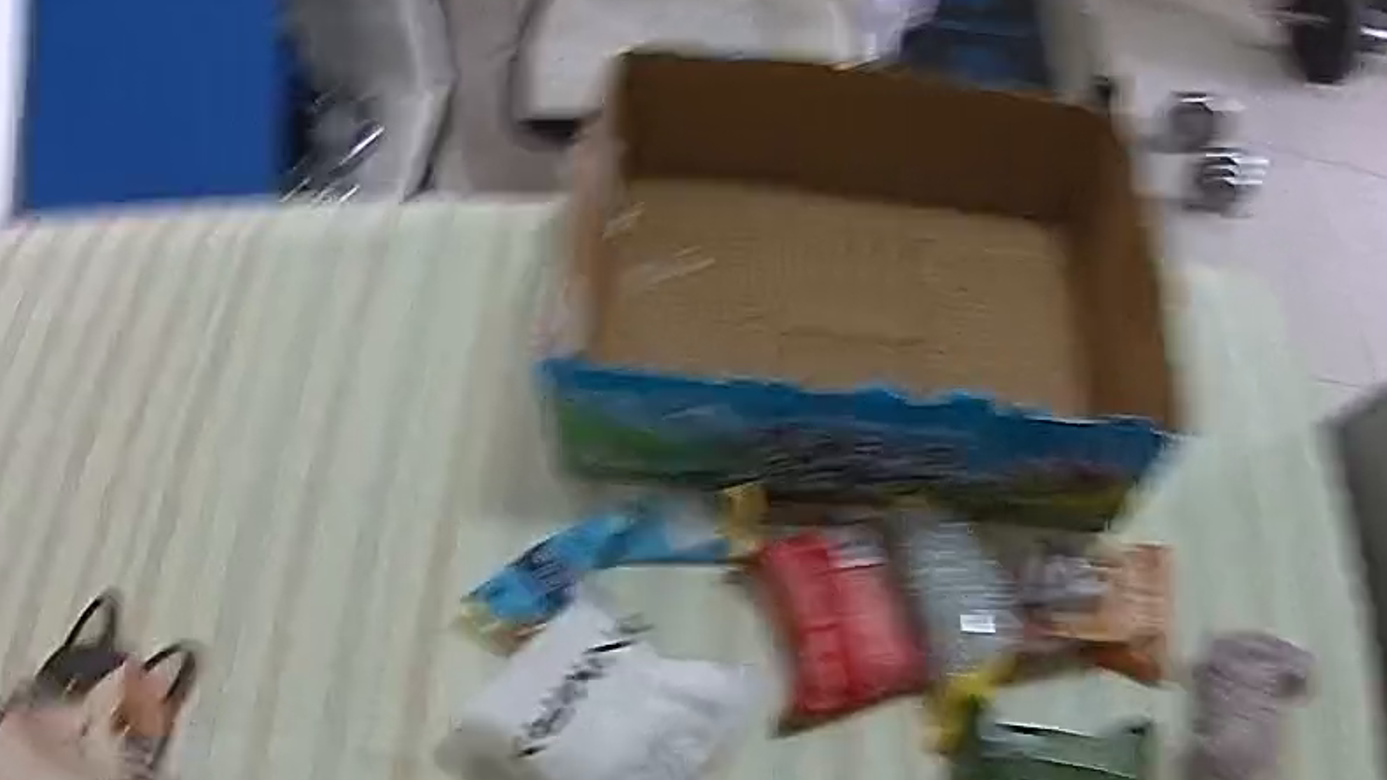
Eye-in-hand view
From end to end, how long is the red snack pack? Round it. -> Best guess, 10 cm.
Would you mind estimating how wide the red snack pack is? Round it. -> Somewhere near 7 cm.
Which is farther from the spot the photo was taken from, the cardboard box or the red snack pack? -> The cardboard box is deeper.
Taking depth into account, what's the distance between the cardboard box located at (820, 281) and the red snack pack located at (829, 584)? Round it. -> 22 cm
